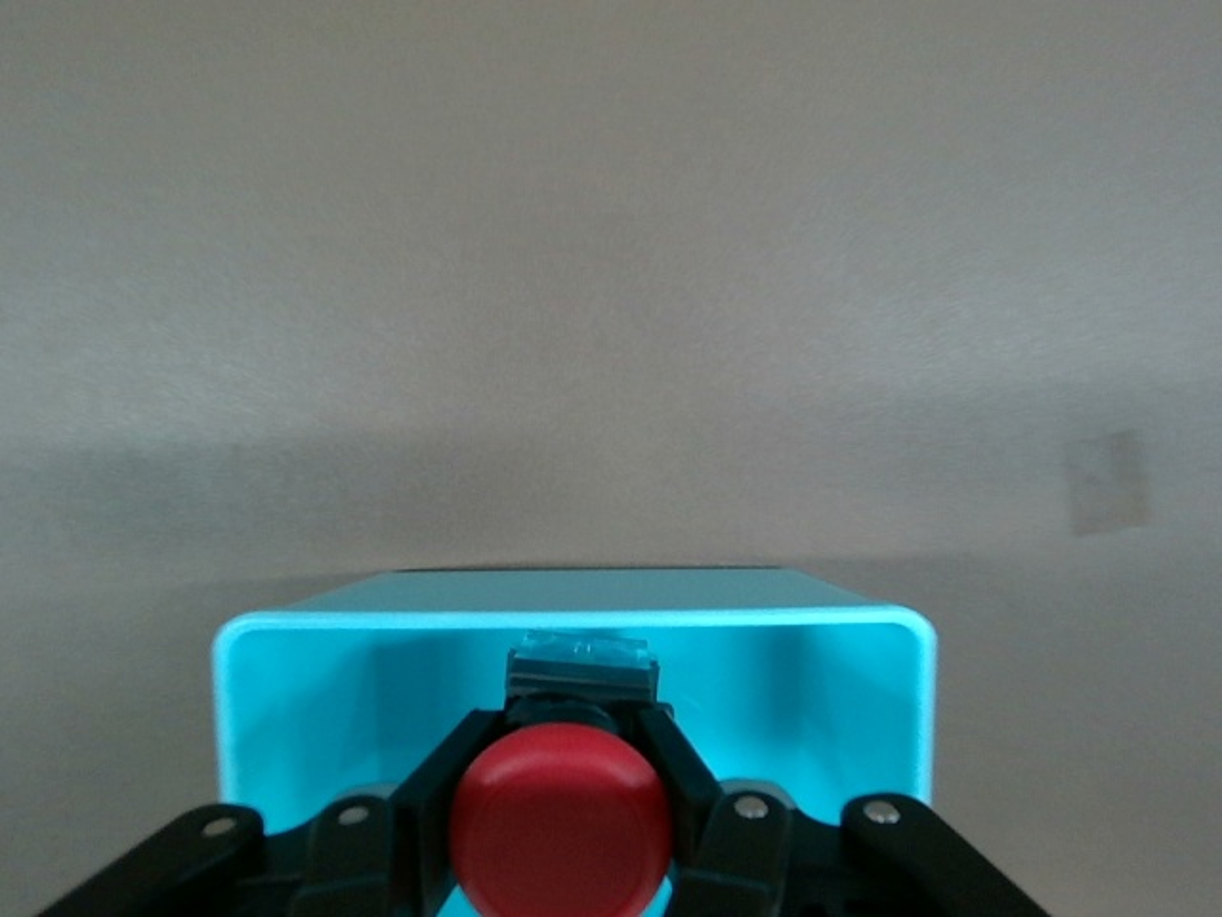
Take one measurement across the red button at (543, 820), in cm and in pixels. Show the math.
Physical span ≈ 3.5 cm
Endpoints: (451, 820), (669, 820)
Span in the image = 669 - 451 = 218 px
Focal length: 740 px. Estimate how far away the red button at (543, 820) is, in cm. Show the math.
Depth = focal length · physical span / span in the image = 740 · 3.5 / 218 = 11.9 cm
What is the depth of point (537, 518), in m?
0.217
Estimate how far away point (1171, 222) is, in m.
0.212
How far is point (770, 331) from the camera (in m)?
0.213
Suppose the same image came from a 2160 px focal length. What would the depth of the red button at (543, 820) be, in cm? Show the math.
Depth = focal length · physical span / span in the image = 2160 · 3.5 / 218 = 34.7 cm
